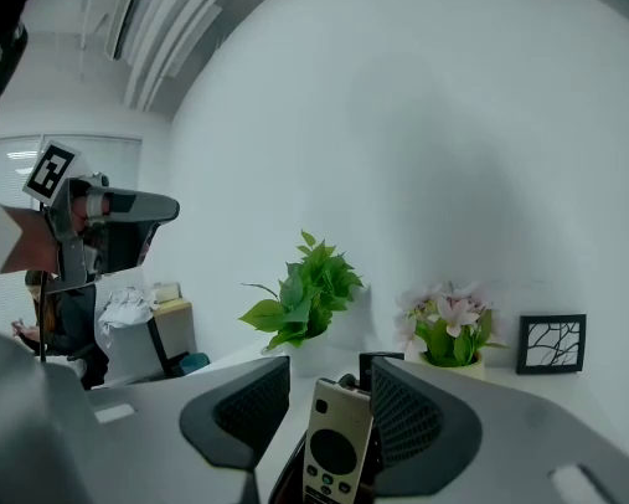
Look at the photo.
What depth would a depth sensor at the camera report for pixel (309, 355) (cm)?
33.8 centimetres
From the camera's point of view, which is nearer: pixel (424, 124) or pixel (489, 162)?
Pixel (489, 162)
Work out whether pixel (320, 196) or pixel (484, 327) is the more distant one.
Pixel (320, 196)
